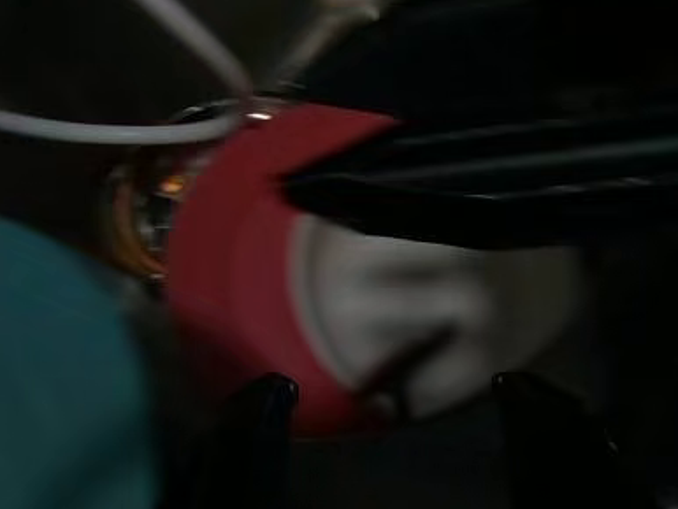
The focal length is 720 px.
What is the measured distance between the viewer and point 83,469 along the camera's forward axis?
0.153 m

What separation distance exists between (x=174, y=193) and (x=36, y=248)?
270 mm

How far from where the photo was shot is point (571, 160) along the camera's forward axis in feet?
0.423

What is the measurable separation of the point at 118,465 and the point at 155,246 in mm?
304

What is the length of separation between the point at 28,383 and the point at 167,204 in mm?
294

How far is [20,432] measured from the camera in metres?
0.162

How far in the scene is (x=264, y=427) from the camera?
9.0 centimetres

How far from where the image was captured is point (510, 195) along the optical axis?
13.1 centimetres

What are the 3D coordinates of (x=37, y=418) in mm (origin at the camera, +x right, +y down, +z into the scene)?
(-70, 38, 163)

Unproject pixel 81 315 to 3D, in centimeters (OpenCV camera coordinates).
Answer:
(-6.4, 1.5, 17.6)

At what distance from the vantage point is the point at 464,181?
5.28 inches

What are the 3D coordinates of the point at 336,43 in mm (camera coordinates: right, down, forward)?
(-2, -173, 598)

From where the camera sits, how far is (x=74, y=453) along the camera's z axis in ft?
0.511

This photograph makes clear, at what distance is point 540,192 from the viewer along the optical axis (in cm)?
12.9

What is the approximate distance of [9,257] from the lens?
0.193 metres
